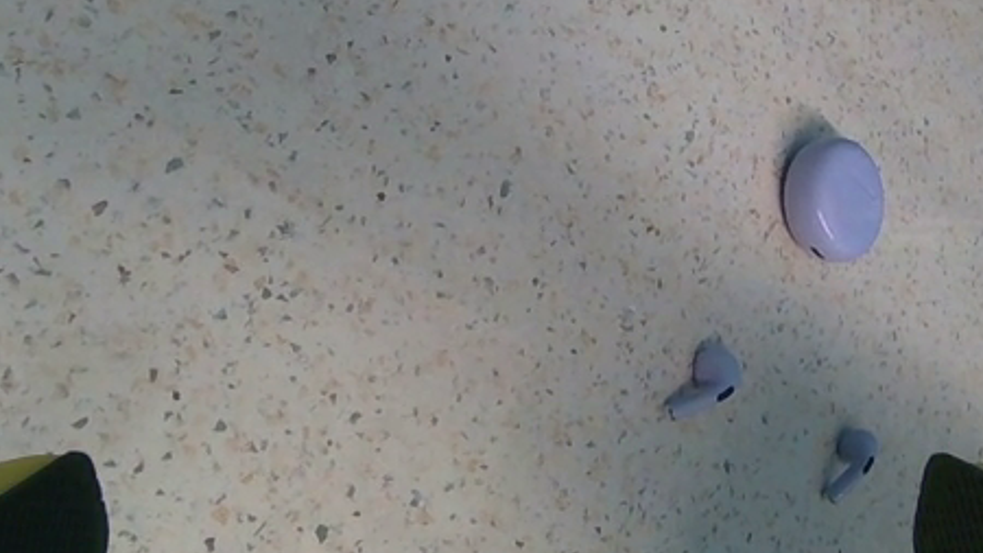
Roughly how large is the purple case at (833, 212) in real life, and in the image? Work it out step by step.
Real size ≈ 4.7 cm
Endpoints: (833, 136), (833, 259)
Size in the image = 259 − 136 = 123 px
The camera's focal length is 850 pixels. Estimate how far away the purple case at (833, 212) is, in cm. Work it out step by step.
Distance = focal length × real size / size in the image = 850 × 4.7 / 123 = 32.5 cm
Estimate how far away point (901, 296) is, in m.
0.380
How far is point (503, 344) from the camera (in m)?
0.247
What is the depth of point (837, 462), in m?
0.343
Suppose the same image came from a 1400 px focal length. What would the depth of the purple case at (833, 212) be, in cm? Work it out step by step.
Distance = focal length × real size / size in the image = 1400 × 4.7 / 123 = 53.5 cm
